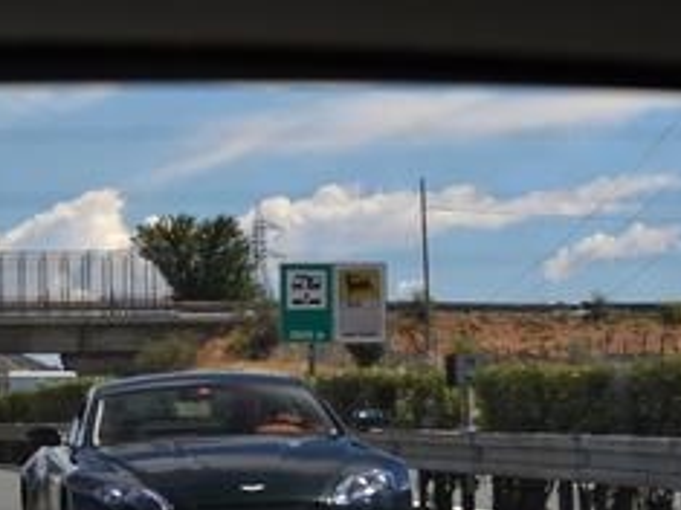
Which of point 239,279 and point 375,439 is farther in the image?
point 375,439

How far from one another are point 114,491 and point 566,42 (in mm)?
8574

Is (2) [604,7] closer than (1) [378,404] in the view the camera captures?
Yes

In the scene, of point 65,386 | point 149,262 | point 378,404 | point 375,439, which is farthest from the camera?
point 65,386

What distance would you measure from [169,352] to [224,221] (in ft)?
13.6

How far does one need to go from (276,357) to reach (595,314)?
6.94 metres

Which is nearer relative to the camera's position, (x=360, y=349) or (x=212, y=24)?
(x=212, y=24)

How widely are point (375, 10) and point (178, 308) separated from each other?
4596 millimetres

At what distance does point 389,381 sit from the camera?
3566 cm

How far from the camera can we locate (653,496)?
17.4m

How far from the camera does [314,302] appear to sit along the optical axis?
118ft

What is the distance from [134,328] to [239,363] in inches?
204

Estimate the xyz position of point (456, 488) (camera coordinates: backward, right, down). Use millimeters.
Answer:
(-26462, 1197, 2412)

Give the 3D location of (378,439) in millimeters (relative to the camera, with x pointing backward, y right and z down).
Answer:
(-22598, 333, 1627)

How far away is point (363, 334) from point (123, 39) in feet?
92.9

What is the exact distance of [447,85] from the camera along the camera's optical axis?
4.65 metres

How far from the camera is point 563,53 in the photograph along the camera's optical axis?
4.55m

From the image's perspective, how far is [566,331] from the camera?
41.5ft

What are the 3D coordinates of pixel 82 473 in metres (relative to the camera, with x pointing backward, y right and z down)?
(-13.10, -1.33, 1.13)

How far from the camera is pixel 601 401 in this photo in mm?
26528

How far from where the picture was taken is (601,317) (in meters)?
11.9

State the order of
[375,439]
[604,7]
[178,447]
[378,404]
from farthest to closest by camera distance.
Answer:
[378,404] → [375,439] → [178,447] → [604,7]

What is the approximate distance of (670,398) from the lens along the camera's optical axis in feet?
75.5
